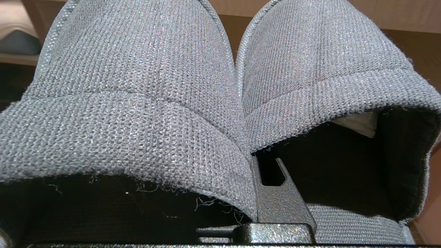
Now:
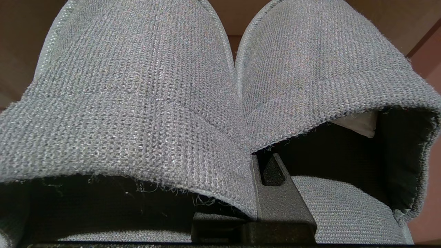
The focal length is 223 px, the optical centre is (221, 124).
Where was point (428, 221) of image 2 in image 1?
out of view
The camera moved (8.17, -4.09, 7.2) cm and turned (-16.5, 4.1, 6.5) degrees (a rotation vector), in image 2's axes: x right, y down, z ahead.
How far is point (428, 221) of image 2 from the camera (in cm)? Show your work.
In image 1: out of view, so can't triangulate
Estimated depth ~ 56.7 cm
